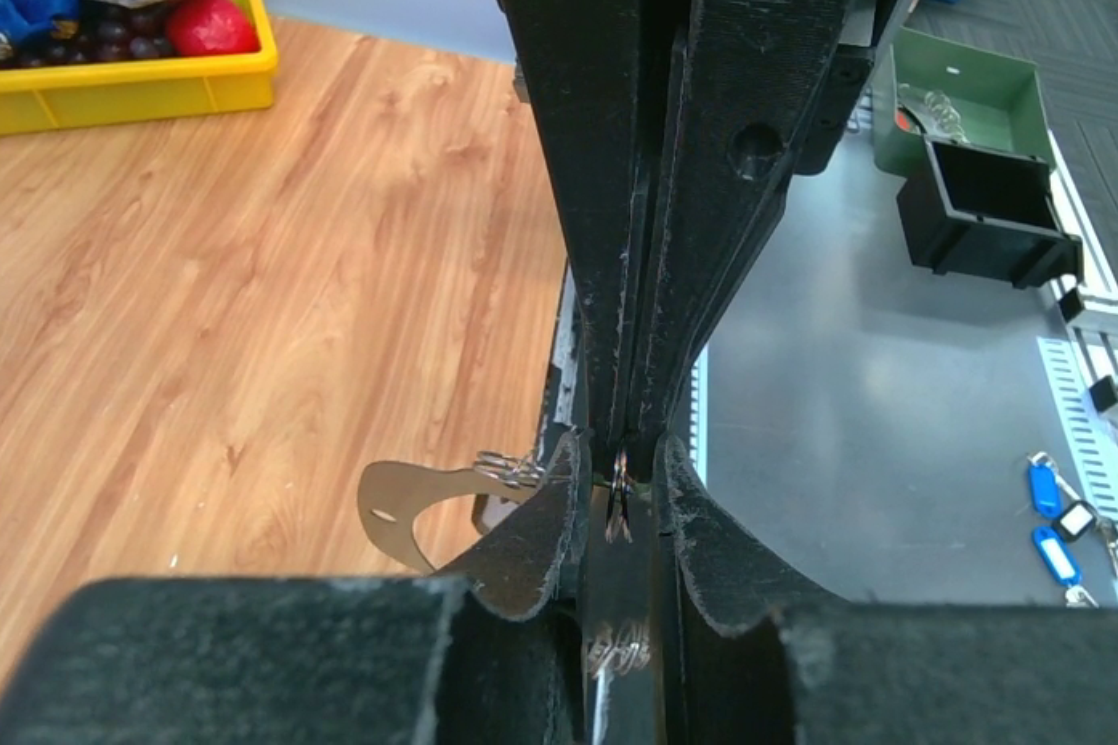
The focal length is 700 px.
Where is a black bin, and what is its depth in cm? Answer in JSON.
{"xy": [979, 219], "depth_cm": 64.7}
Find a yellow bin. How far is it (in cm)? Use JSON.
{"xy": [138, 90], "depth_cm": 59.1}
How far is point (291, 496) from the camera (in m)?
0.467
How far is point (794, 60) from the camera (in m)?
0.095
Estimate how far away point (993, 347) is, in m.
0.666
